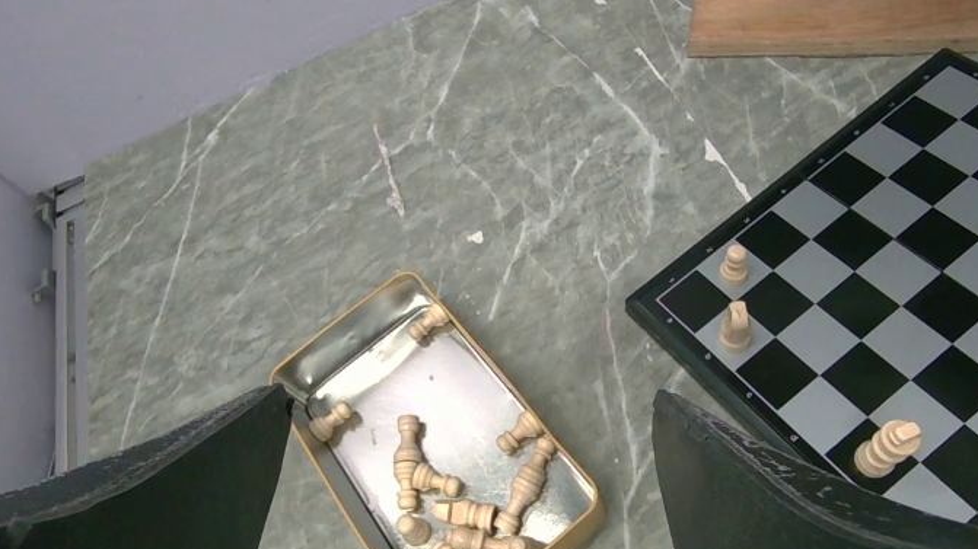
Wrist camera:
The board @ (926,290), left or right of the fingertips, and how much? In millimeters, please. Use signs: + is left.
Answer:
-249
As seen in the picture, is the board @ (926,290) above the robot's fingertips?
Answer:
Yes.
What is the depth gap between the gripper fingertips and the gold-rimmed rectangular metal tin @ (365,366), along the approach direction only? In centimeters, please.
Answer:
17.1
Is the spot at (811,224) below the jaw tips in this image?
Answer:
No.
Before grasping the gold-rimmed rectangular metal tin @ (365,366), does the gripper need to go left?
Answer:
Yes.
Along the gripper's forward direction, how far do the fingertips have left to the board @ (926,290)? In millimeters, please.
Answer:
162
